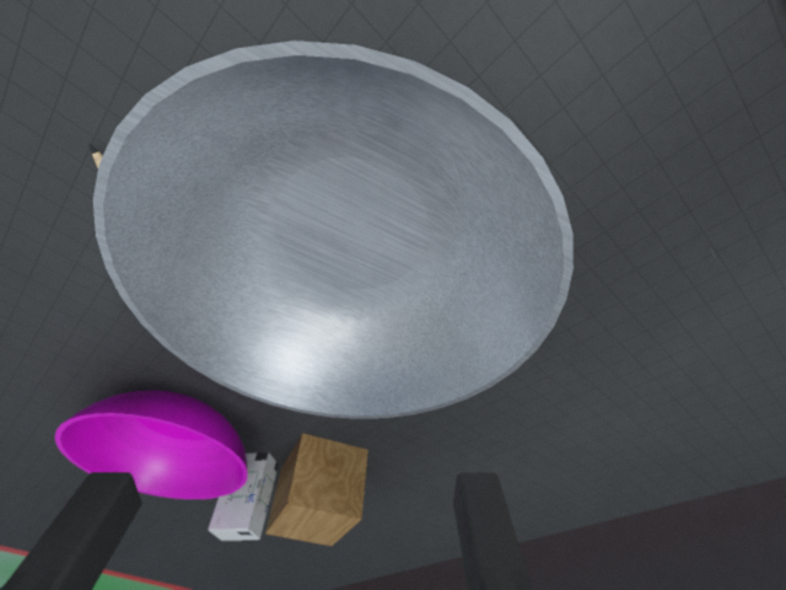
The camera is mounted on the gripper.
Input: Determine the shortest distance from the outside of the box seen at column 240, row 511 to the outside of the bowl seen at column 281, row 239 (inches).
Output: 6.0 inches
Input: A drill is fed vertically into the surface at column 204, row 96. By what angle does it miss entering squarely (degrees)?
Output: 62°
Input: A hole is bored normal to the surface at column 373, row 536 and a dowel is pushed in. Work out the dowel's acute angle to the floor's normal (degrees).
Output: 0°
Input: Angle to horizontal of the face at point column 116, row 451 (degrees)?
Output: 55°
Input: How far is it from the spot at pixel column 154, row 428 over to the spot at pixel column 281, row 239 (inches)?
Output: 8.7 inches
